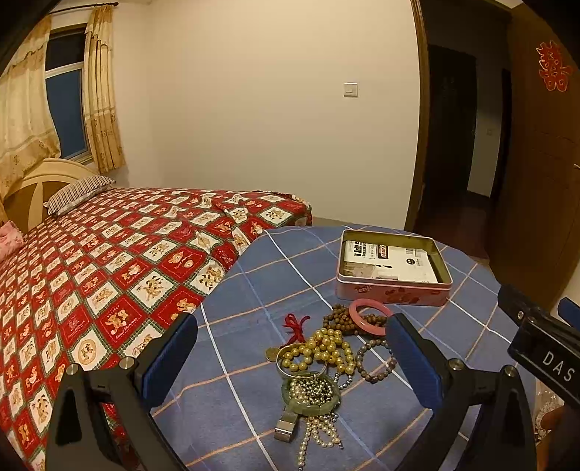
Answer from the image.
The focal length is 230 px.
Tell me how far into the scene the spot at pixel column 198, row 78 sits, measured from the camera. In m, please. 1.451 m.
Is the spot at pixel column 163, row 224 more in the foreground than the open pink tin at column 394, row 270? No.
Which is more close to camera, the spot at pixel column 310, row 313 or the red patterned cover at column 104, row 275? The spot at pixel column 310, row 313.
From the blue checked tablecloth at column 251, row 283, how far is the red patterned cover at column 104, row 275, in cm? 38.2 cm.
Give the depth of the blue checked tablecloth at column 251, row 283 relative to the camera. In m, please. 0.383 m.
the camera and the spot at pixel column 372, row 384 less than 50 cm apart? Yes.
